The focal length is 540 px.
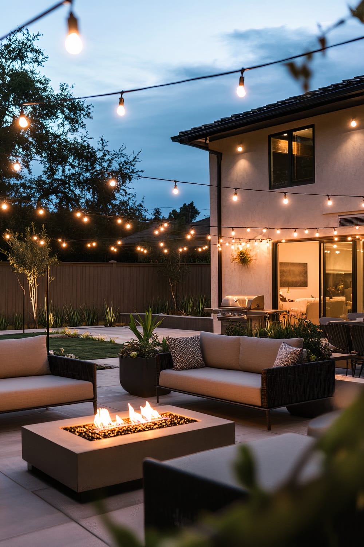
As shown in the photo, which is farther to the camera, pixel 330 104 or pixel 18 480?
pixel 330 104

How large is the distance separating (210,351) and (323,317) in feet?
15.7

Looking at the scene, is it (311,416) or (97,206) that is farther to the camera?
(97,206)

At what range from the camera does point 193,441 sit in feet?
13.0

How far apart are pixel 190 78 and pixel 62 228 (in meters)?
16.5

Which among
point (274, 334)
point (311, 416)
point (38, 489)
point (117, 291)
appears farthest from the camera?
point (117, 291)

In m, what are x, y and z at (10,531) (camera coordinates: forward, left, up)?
(3.03, 0.97, -1.45)

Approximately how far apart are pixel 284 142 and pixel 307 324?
23.1 ft

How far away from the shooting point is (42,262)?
50.1 ft

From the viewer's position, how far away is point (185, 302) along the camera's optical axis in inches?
674

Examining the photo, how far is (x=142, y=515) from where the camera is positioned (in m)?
3.25

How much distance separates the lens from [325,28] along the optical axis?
74 cm

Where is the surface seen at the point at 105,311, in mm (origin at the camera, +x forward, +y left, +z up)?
(17422, 2477, -1247)

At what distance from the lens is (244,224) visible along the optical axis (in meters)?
13.0

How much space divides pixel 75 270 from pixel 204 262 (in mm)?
4807

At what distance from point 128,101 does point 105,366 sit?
429 centimetres

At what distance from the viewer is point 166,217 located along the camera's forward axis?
28.6 meters

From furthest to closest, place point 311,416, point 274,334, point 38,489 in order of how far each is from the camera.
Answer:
point 274,334
point 311,416
point 38,489

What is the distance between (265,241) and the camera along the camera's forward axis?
12.5 m

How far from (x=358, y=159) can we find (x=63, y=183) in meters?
13.1

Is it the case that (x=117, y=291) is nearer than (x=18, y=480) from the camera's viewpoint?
No

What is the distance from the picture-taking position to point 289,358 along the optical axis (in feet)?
17.6

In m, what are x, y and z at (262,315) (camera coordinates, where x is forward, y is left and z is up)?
(11.41, -1.72, -0.89)
